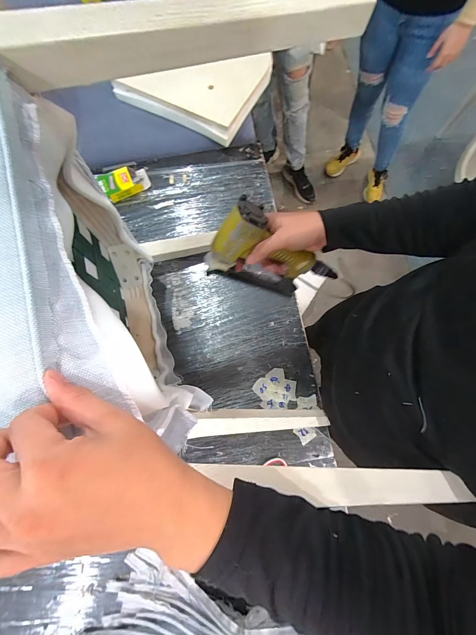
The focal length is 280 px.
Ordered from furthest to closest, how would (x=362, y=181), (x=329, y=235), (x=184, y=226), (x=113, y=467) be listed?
(x=362, y=181) → (x=184, y=226) → (x=329, y=235) → (x=113, y=467)

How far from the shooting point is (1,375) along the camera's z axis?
0.217 m

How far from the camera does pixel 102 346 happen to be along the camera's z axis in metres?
0.262

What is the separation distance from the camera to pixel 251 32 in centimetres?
28.4

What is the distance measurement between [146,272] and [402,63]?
1338 mm

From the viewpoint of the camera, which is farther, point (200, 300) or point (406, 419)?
point (200, 300)

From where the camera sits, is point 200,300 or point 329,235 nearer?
point 329,235

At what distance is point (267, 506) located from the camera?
22.1 centimetres

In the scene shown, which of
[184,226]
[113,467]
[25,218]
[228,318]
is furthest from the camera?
[184,226]

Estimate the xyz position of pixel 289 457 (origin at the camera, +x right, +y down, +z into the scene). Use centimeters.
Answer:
(12.1, 32.6, 65.9)

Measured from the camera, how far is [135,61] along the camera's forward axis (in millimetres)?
284

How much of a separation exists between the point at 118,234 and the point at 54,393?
485mm

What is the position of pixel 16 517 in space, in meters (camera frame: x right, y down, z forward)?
(-0.122, 0.110, 0.156)

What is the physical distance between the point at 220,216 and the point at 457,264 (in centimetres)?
66.1

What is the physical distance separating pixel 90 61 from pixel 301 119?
142.8 cm

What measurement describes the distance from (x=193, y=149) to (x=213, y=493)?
1058 millimetres

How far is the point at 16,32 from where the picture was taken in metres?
0.901

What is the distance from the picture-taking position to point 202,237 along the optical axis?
0.753m

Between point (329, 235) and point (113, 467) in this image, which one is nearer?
point (113, 467)

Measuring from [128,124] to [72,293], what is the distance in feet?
3.079

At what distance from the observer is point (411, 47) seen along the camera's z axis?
109.8 centimetres

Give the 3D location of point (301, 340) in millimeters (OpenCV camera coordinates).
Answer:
(164, 59, 732)

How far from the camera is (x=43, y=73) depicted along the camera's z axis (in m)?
0.278
